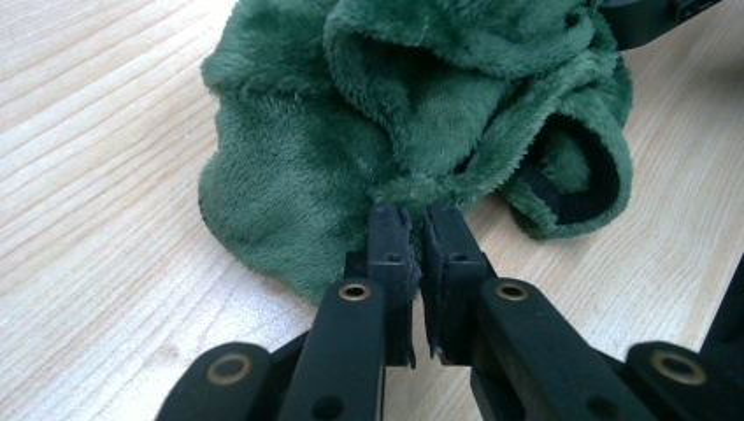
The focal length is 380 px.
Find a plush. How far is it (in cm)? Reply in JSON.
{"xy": [416, 102], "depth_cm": 12.3}
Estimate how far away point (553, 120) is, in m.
0.127
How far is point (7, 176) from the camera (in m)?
0.133
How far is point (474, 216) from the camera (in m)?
0.146
